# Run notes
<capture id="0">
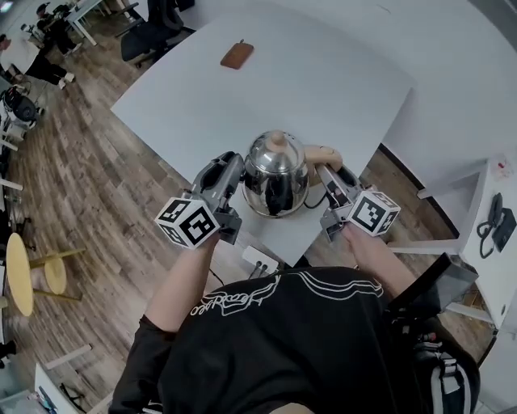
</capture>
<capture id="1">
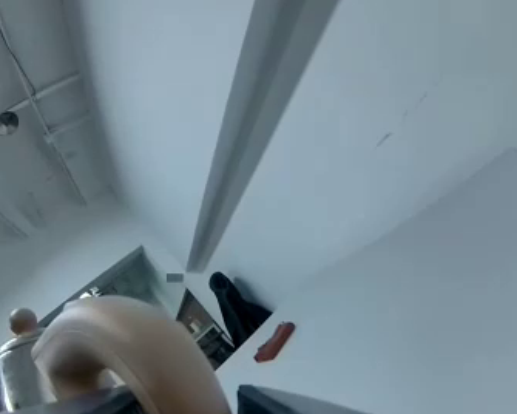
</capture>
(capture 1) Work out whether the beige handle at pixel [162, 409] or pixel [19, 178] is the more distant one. Pixel [19, 178]
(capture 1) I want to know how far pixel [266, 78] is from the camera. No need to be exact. 3 ft
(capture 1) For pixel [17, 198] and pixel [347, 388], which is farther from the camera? Pixel [17, 198]
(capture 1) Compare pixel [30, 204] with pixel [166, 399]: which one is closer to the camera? Pixel [166, 399]
